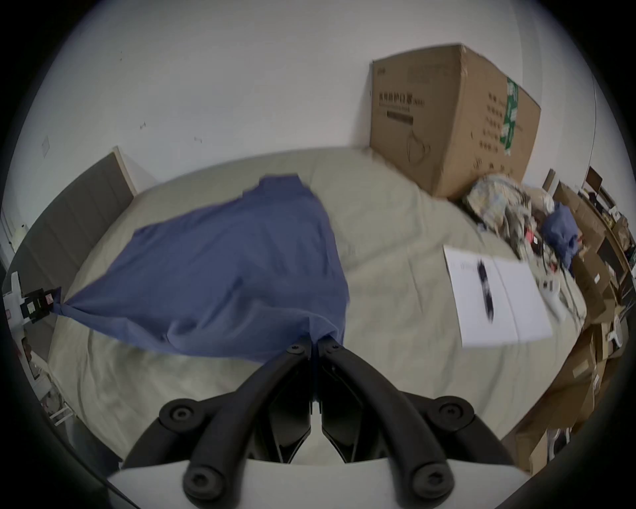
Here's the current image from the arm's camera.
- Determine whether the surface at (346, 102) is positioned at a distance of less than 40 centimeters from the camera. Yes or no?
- No.
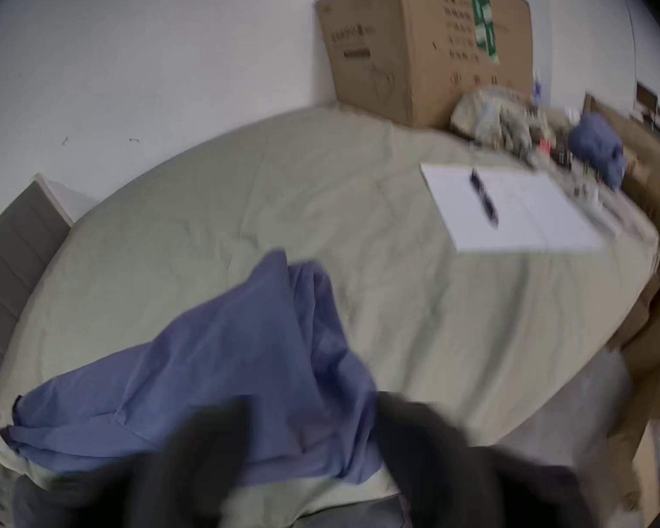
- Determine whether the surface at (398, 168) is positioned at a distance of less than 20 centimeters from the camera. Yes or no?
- No.
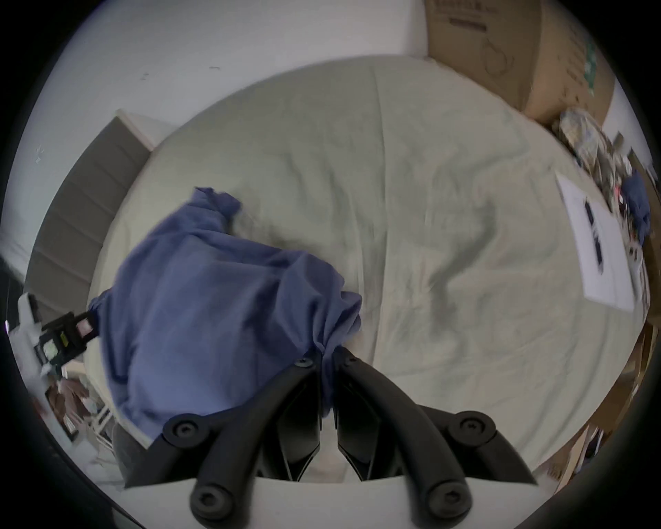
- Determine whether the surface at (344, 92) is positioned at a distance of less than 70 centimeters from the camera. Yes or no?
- Yes.
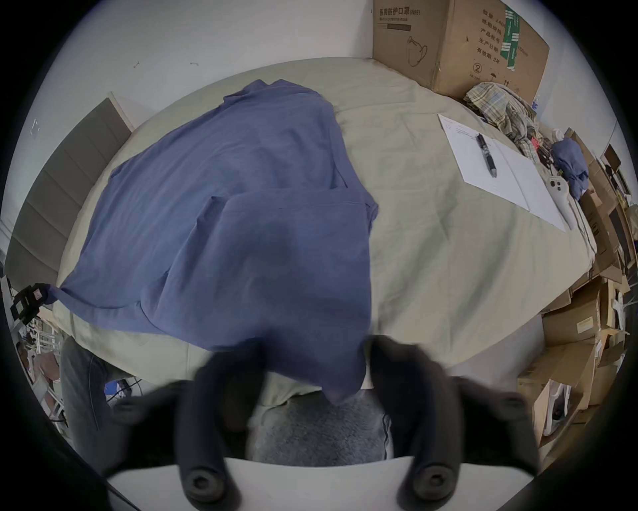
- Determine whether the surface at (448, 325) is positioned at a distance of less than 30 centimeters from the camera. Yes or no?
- Yes.
